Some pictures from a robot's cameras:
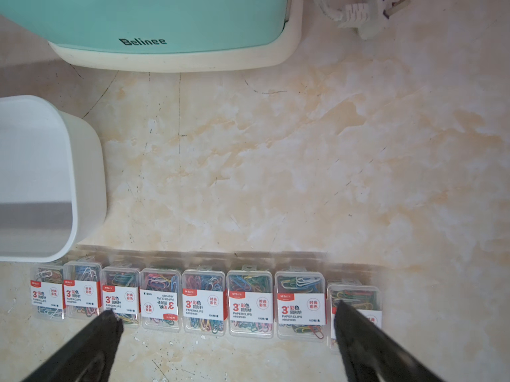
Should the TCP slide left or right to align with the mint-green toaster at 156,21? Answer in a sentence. The mint-green toaster at 156,21 lies to the gripper's left.
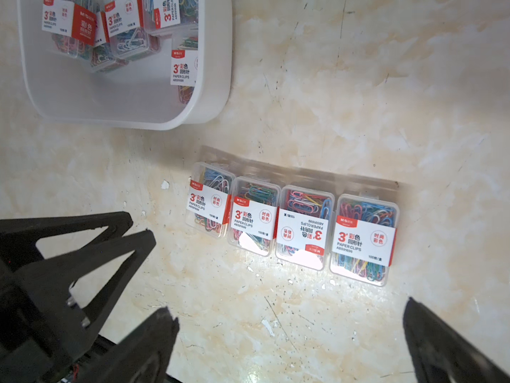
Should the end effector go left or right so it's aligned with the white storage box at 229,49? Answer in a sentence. To center on the white storage box at 229,49, the arm must translate left.
